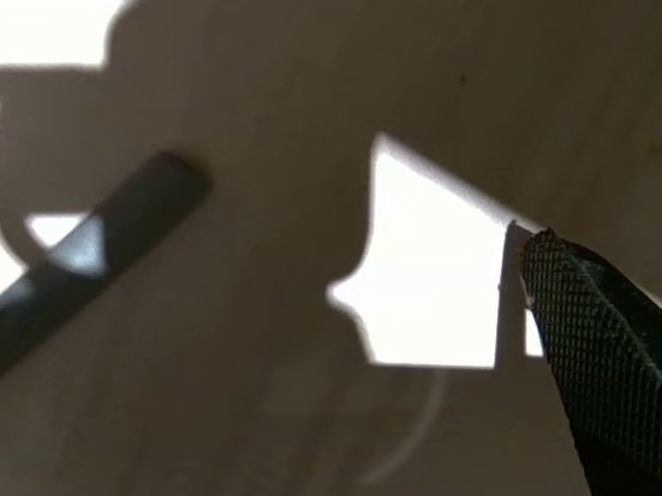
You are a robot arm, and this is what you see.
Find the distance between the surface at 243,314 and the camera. 129 mm
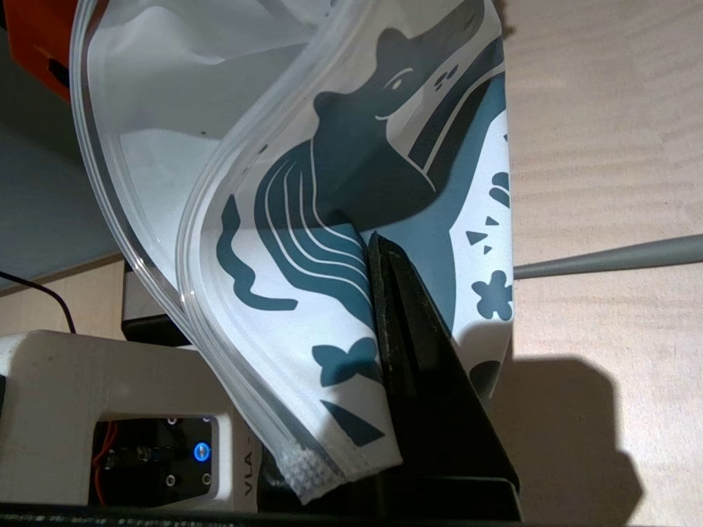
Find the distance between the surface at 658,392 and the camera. 190 mm
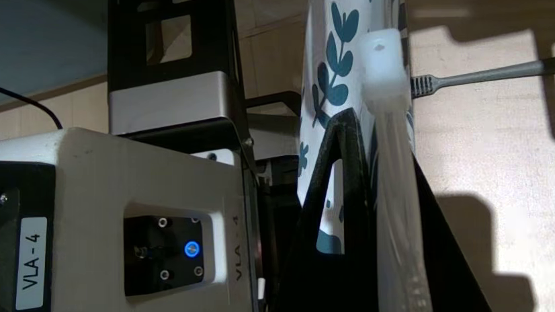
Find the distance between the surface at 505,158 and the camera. 227 mm
